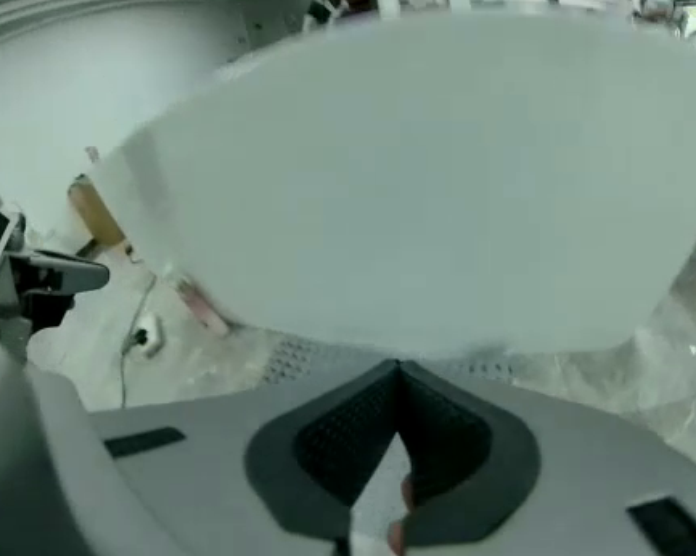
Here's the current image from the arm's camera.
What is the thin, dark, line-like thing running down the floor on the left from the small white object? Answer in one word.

Cable

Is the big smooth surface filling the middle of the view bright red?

No, it's pale greenish white.

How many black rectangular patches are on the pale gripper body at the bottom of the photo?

Two

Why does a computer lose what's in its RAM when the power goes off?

Ordinary RAM is volatile, so it needs constant power to hold its data.

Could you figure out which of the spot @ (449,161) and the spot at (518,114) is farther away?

the spot @ (449,161)

